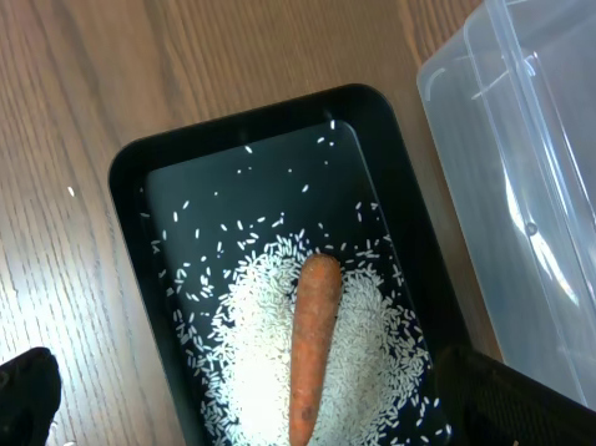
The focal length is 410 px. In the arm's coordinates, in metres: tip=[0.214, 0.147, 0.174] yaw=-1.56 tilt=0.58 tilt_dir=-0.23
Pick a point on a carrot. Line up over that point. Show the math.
Carrot: at (321, 274)
Spot straight below the gripper: (200, 303)
Gap right in the image ≈ 0.075 m
Gap up in the image ≈ 0.020 m
Image right, in the arm's axes = (cos(yaw), sin(yaw)) = (cos(-1.56), sin(-1.56)) = (0.011, -1.000)
Image up, in the arm's axes = (-sin(yaw), cos(yaw)) = (1.000, 0.011)
Move = gap right · image right + gap up · image up = 0.075 · (0.011, -1.000) + 0.020 · (1.000, 0.011) = (0.021, -0.075) m
New position = tip + move = (0.214, 0.147) + (0.021, -0.075) = (0.235, 0.072) m
Length of the move = √(0.021² + (-0.075)²) = 0.078 m
Lined up before the move (within 0.02 m)? 0.078 ≥ 0.02, so no
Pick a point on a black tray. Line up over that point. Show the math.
Black tray: at (190, 162)
Spot straight below the gripper: (200, 303)
Gap right in the image ≈ -0.009 m
Gap up in the image ≈ 0.096 m
Image right, in the arm's axes = (cos(yaw), sin(yaw)) = (cos(-1.56), sin(-1.56)) = (0.011, -1.000)
Image up, in the arm's axes = (-sin(yaw), cos(yaw)) = (1.000, 0.011)
Move = gap right · image right + gap up · image up = -0.009 · (0.011, -1.000) + 0.096 · (1.000, 0.011) = (0.096, 0.010) m
New position = tip + move = (0.214, 0.147) + (0.096, 0.010) = (0.310, 0.157) m
Length of the move = √(0.096² + 0.010²) = 0.097 m
Lined up before the move (within 0.02 m)? 0.097 ≥ 0.02, so no
